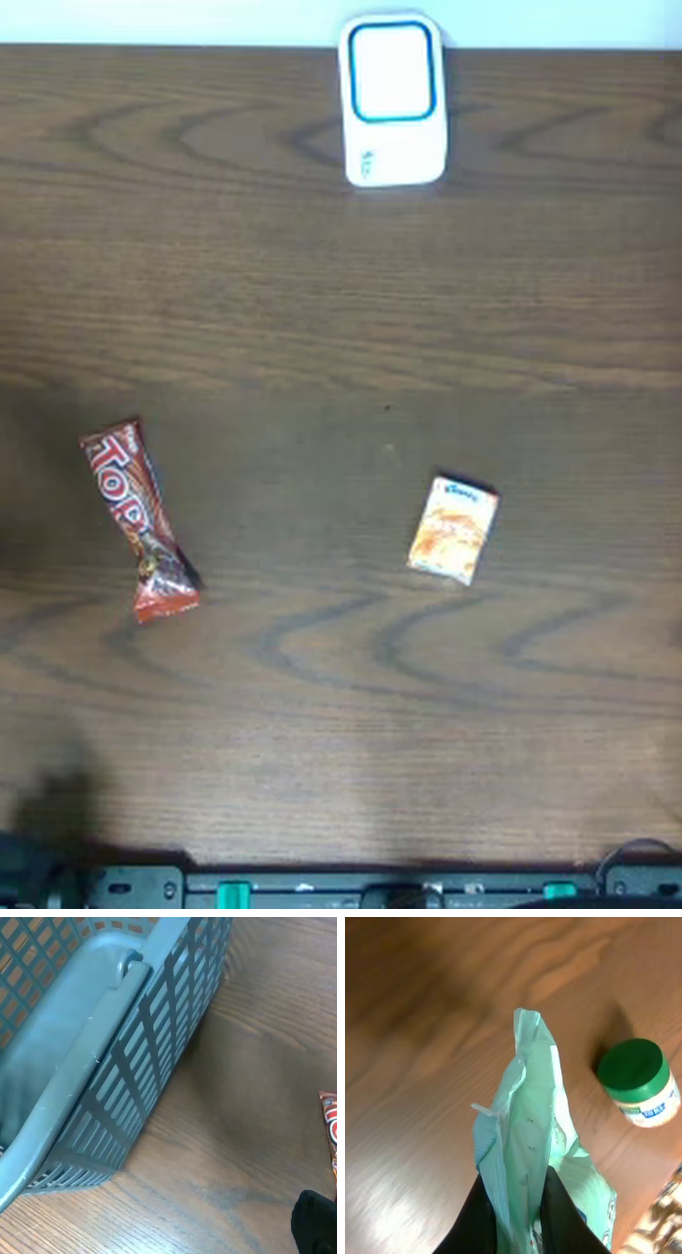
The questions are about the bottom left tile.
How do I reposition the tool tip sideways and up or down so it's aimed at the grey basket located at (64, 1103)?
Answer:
Left 3.0 centimeters and up 0.6 centimeters
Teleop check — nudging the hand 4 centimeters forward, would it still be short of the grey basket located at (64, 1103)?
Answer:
Yes
